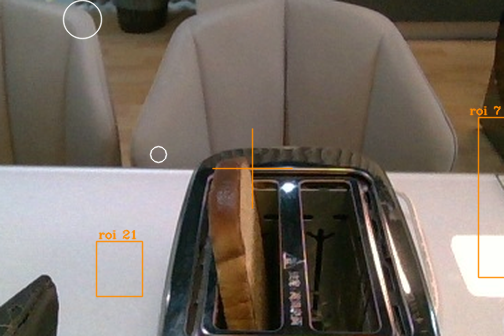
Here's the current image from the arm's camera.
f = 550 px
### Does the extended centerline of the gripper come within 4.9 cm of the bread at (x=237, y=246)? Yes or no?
no

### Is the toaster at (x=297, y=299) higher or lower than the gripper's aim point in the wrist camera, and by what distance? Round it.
down: 15 cm

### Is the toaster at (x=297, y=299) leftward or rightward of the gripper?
right

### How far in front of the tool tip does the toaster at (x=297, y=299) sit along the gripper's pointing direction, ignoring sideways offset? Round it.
16 cm

